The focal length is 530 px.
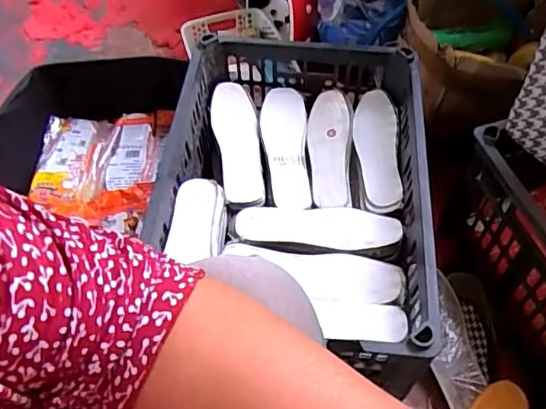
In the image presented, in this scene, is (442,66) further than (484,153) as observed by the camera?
Yes

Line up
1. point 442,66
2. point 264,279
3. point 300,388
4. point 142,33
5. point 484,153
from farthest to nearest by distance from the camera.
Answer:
point 142,33 > point 442,66 > point 484,153 > point 264,279 > point 300,388

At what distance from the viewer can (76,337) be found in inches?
10.52

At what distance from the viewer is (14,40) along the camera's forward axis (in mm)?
1336

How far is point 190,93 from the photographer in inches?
31.22

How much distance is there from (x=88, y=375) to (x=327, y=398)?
126 millimetres

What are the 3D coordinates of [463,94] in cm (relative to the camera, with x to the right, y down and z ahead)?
(31.6, -18.2, 86.5)

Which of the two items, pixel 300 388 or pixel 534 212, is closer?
pixel 300 388

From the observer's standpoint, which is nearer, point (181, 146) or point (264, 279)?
point (264, 279)

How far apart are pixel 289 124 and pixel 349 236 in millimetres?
226

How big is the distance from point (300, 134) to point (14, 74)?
79.2 cm

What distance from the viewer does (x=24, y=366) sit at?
0.838 ft

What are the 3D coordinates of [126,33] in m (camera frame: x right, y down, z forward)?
(-0.356, -0.417, 1.306)

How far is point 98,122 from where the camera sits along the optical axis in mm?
1048

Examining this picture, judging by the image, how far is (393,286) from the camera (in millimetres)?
675

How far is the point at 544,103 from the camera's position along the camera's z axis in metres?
0.63

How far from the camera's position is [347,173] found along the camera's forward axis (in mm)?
819

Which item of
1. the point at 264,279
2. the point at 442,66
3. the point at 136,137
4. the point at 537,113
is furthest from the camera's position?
the point at 136,137

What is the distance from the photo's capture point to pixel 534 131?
666 millimetres

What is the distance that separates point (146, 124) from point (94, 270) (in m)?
0.81

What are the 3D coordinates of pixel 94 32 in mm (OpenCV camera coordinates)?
(-443, -428, 1331)

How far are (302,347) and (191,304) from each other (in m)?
0.07

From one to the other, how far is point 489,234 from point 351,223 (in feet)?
0.74
